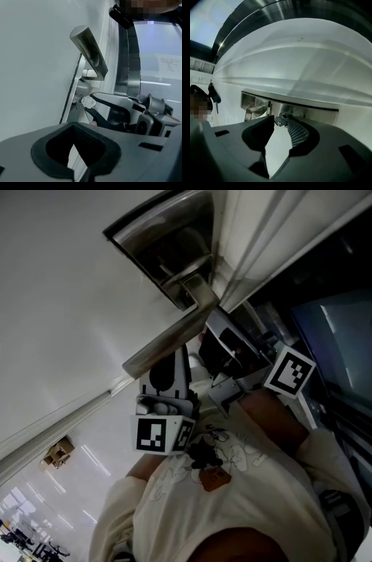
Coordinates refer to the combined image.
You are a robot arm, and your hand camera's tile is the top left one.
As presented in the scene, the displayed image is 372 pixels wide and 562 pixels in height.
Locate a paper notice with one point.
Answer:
(172, 64)

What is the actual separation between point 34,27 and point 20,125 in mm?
151

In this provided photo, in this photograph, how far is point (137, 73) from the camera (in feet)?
1.90

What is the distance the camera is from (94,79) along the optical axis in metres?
0.18

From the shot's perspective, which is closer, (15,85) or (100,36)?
(15,85)

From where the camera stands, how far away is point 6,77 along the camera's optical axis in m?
0.05

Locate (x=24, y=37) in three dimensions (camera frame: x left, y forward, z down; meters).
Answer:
(0.083, 0.058, -0.073)

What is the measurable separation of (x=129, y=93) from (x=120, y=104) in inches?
18.70

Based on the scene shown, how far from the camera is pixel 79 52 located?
173 millimetres

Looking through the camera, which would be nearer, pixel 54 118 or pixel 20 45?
pixel 20 45

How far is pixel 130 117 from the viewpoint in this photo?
133 millimetres

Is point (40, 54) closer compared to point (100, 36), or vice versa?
point (40, 54)

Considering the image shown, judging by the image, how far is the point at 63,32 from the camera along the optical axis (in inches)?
4.53

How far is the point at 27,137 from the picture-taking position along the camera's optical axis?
5.1cm

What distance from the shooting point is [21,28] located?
5.0 cm

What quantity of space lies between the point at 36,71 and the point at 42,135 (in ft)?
0.29

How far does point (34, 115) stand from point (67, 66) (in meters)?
0.11

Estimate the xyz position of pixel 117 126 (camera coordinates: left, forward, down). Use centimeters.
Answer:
(-5.3, 13.8, 6.6)
